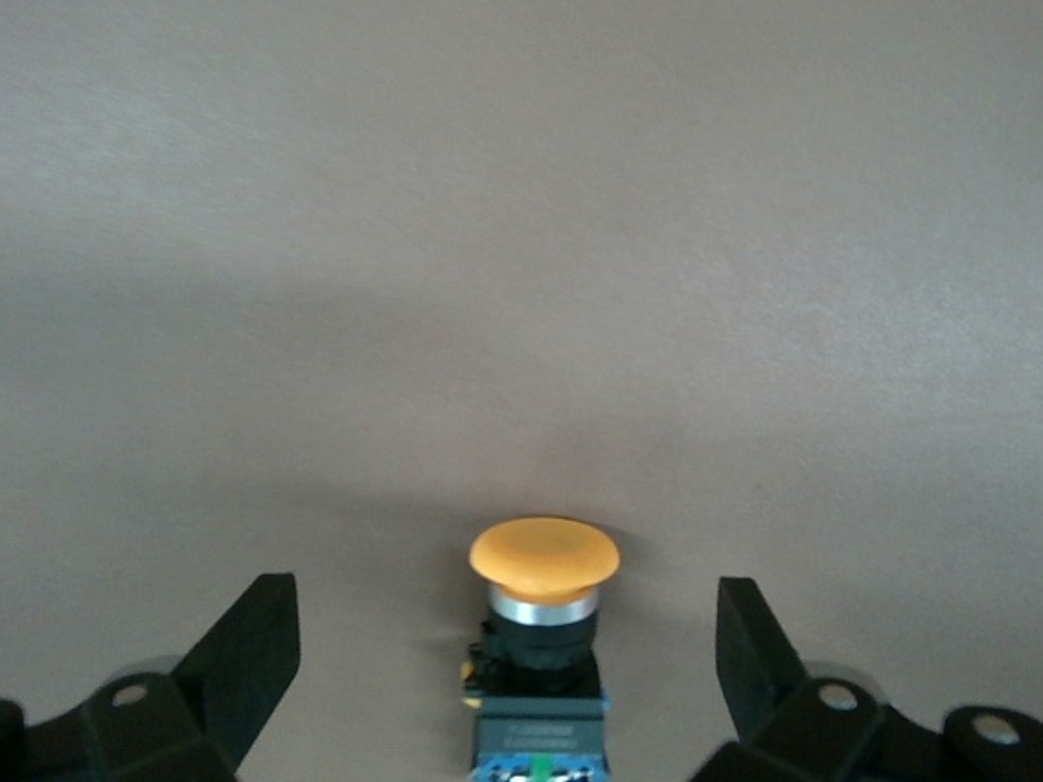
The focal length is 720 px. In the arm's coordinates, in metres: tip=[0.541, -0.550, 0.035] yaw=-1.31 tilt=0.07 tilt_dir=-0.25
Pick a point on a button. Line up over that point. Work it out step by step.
Button: at (541, 633)
Where the gripper would land: (509, 595)
Gap right in the image ≈ 0.008 m
Gap up in the image ≈ -0.009 m
Image right, in the arm's axes = (cos(yaw), sin(yaw)) = (cos(-1.31), sin(-1.31)) = (0.258, -0.966)
Image up, in the arm's axes = (-sin(yaw), cos(yaw)) = (0.966, 0.258)
Move = gap right × image right + gap up × image up = 0.008 × (0.258, -0.966) + (-0.009) × (0.966, 0.258) = (-0.007, -0.010) m
New position = tip + move = (0.541, -0.550) + (-0.007, -0.010) = (0.534, -0.560) m
Length of the move = √((-0.007)² + (-0.010)²) = 0.012 m
Lined up before the move (within 0.02 m)? 0.012 < 0.02, so yes
